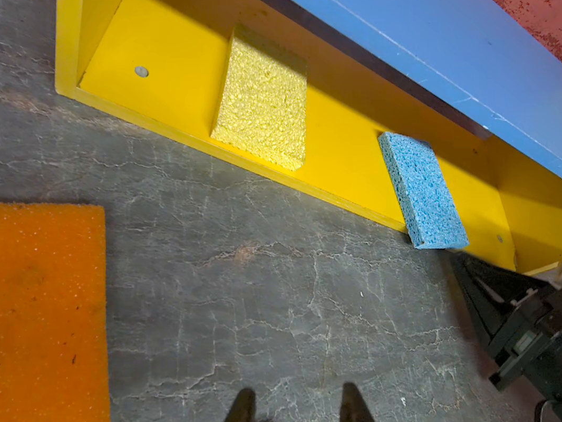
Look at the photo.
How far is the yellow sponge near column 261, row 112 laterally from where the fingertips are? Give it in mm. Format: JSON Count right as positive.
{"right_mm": -30}

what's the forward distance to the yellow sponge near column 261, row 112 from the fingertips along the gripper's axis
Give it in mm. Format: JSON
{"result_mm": 225}

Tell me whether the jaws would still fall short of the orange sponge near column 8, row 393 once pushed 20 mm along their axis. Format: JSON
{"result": true}

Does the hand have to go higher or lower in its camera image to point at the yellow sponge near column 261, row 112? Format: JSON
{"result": "up"}

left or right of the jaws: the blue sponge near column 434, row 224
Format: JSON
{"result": "right"}

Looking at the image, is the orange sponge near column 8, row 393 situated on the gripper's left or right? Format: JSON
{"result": "left"}

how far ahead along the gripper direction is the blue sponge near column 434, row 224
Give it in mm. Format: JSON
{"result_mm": 242}

